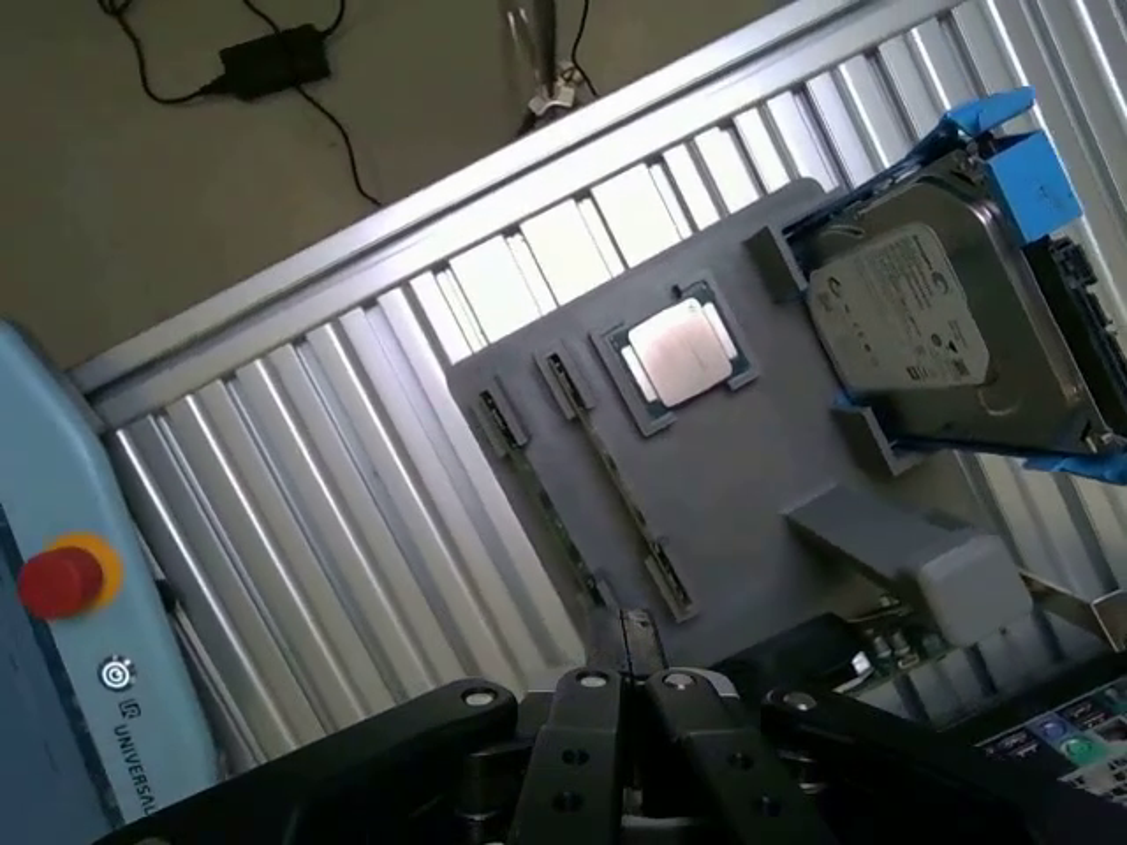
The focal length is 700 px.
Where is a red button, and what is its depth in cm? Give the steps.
Location: (60, 580)
Edges: (60, 548), (60, 618)
Size in the image = 618 - 548 = 70 px
Real size ≈ 3.0 cm
Distance = focal length × real size / size in the image = 700 × 3.0 / 70 = 30.0 cm
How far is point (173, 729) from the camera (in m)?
0.32
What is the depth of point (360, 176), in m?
1.16
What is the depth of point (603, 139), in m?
0.34
